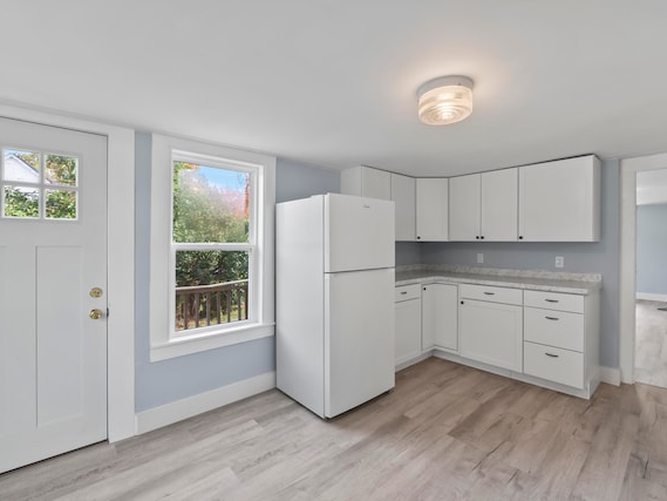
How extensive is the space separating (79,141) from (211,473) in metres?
2.22

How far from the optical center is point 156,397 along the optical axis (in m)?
2.39

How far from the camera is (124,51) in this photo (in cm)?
138

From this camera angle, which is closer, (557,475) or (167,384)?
(557,475)

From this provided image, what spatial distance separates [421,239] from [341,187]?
3.80ft

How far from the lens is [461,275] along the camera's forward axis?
397cm

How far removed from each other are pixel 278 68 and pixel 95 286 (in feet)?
6.05

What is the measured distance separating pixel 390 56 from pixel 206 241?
6.53 ft

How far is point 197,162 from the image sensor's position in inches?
105

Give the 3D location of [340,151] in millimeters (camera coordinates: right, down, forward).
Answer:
(64, -859, 2833)

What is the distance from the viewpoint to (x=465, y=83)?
158 cm

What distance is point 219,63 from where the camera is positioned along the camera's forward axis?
1.48m

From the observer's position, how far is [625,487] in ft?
5.59

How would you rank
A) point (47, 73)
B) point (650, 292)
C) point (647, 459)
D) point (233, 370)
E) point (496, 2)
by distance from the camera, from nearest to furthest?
point (496, 2) < point (47, 73) < point (647, 459) < point (233, 370) < point (650, 292)

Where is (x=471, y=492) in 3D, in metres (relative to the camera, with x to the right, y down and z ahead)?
(0.74, 1.28, 1.71)

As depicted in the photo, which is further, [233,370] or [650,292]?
[650,292]

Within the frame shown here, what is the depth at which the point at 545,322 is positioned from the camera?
284 cm

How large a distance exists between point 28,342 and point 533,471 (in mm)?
3076

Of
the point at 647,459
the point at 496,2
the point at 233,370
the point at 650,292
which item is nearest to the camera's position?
the point at 496,2

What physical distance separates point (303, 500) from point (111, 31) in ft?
7.46

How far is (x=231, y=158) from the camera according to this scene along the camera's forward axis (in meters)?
2.72

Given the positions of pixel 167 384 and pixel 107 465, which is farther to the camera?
pixel 167 384

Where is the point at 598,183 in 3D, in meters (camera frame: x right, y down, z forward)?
(2.48, -0.62, 2.98)
